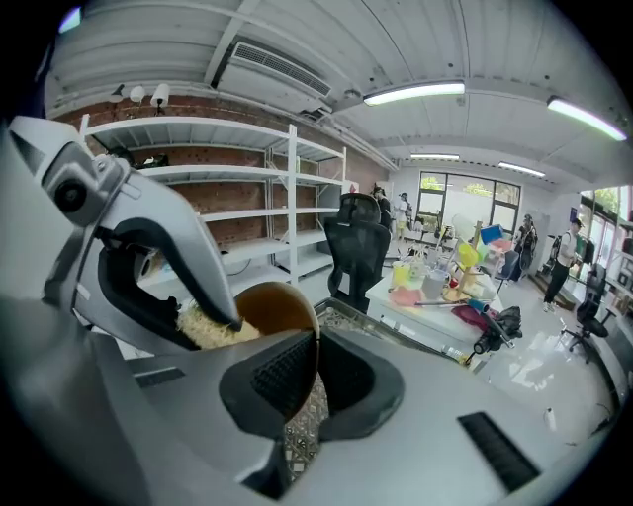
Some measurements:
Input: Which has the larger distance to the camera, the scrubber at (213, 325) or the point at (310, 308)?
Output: the point at (310, 308)
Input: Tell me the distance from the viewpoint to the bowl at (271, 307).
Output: 141 millimeters
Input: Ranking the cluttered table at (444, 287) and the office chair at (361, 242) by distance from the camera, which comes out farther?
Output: the office chair
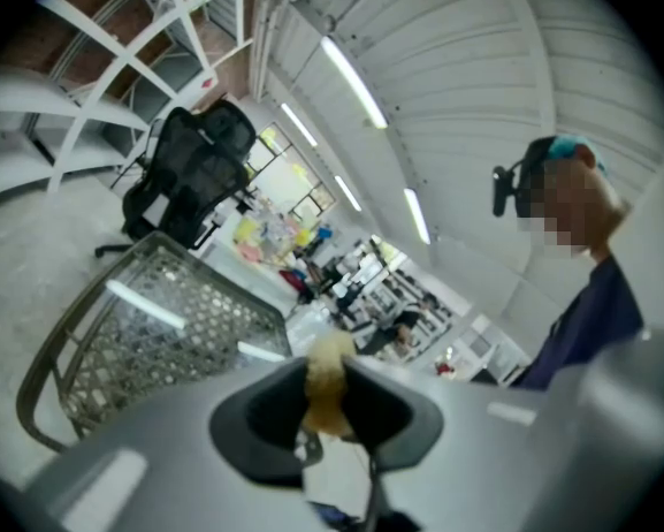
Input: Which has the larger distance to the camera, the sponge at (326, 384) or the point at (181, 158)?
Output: the point at (181, 158)
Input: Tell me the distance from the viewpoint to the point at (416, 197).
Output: 2315 millimeters
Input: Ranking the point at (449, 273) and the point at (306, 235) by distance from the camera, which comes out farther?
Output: the point at (449, 273)
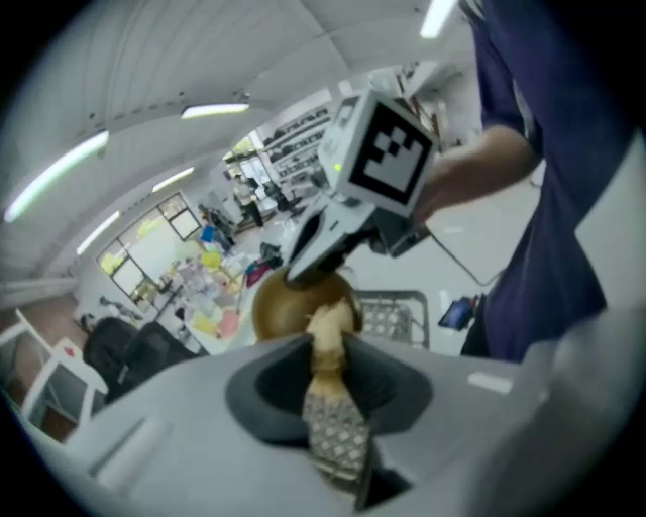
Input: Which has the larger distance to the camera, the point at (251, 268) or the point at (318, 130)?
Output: the point at (318, 130)
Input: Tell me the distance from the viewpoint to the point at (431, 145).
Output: 74 millimeters
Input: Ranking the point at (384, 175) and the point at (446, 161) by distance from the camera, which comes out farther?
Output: the point at (446, 161)
